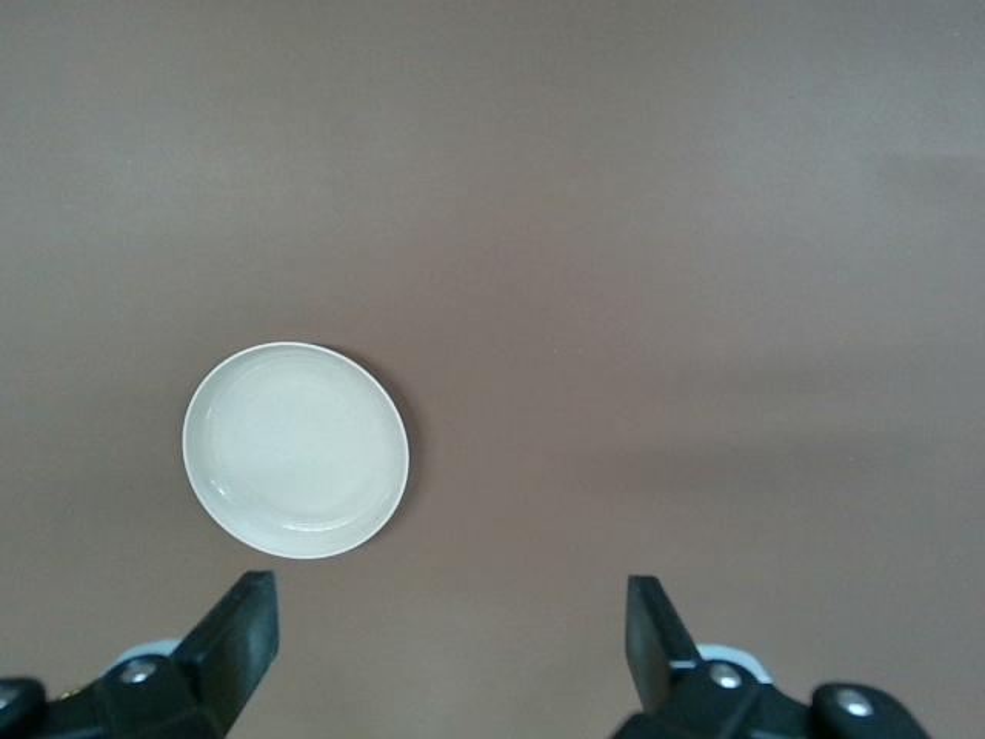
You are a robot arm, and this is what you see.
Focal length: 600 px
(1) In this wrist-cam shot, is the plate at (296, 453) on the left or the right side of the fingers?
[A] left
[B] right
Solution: A
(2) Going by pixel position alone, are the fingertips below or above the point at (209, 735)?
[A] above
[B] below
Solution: A
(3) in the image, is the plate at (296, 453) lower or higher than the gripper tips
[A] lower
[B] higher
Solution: B
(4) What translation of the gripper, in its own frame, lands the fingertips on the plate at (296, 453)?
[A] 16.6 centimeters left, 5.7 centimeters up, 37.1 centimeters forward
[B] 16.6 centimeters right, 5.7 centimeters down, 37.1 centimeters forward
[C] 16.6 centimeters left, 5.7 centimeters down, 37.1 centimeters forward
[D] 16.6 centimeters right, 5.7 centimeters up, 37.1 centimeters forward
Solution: C
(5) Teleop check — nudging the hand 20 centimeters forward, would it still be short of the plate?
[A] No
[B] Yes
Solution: B
